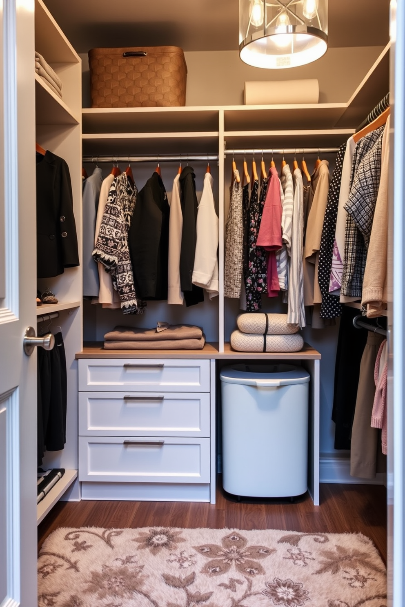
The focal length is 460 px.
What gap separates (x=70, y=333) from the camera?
7.67 feet

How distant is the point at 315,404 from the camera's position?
232 cm

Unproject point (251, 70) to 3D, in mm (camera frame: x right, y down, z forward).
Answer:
(294, -1390, 2732)

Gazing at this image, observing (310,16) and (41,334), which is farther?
(41,334)

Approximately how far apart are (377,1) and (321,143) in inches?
27.5

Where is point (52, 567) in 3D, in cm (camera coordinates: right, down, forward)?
(-58, 101, 176)

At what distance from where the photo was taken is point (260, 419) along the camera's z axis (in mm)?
2262

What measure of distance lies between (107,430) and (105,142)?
1538 millimetres

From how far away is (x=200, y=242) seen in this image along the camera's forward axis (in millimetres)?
2342

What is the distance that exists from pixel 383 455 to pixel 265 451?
552mm

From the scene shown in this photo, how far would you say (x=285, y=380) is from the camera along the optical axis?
226 centimetres

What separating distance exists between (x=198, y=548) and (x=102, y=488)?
68cm

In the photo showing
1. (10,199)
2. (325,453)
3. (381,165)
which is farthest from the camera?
(325,453)

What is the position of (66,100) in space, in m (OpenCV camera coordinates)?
(-0.69, -1.02, 2.30)

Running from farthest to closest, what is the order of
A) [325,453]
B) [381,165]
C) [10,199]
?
[325,453], [381,165], [10,199]

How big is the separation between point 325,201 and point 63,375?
5.07ft

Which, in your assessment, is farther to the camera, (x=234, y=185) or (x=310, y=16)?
(x=234, y=185)

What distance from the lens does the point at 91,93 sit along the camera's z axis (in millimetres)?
2457

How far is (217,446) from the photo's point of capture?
9.02 feet

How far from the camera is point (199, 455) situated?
2.31 metres

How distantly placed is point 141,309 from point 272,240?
0.79m

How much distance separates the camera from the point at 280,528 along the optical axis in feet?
6.79

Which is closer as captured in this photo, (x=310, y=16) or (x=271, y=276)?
(x=310, y=16)
